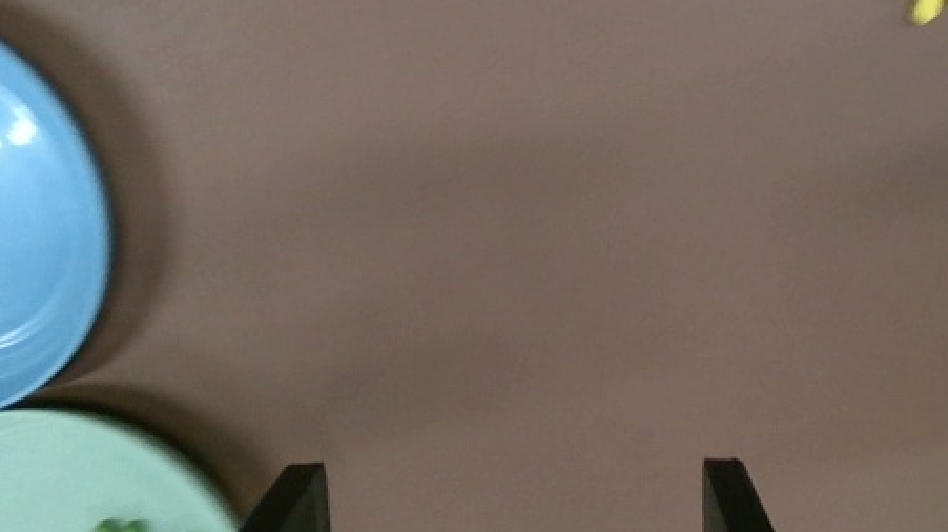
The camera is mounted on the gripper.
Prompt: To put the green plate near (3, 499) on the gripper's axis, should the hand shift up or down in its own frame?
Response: down

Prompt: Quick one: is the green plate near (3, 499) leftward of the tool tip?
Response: yep

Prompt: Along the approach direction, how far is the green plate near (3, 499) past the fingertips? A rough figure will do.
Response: 0.24 m

